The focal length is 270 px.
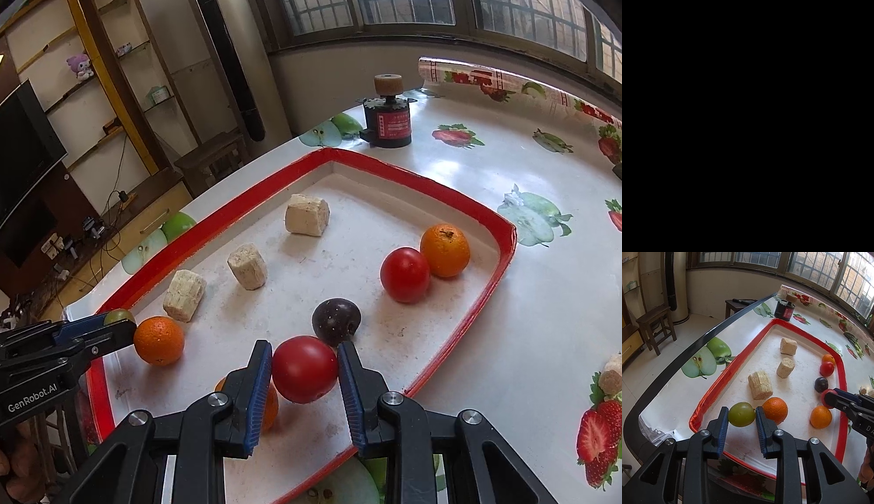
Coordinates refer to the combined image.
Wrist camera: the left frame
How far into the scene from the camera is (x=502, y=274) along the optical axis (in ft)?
0.42

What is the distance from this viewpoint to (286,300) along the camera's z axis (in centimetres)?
18.1

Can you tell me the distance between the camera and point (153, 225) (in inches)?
58.47

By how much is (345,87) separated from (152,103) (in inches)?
51.22

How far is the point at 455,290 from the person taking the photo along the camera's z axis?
15.7cm

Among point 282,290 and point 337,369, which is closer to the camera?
point 337,369

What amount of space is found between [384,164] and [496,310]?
0.15 m

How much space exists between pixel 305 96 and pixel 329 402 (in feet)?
6.62

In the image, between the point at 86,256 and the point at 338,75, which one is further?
the point at 338,75

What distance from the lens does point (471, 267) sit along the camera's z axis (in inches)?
6.55

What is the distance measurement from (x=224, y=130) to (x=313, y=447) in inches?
86.53

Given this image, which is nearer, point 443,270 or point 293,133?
point 443,270

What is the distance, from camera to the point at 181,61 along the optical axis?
1.46 meters

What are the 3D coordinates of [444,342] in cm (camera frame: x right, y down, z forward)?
(7.9, 5.0, 13.6)

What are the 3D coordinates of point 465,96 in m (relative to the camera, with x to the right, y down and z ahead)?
(0.299, -0.310, 0.395)

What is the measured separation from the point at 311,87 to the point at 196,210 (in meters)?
1.76

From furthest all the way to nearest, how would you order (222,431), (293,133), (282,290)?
(293,133), (282,290), (222,431)

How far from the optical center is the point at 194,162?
1.30m

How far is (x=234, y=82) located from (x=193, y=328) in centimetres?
182.4

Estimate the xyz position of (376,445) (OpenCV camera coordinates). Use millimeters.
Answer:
(19, 54, 60)

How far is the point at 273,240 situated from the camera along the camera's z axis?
0.747ft

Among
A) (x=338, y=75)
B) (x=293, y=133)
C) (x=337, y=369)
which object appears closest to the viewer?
(x=337, y=369)

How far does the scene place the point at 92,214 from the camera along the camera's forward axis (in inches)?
56.89
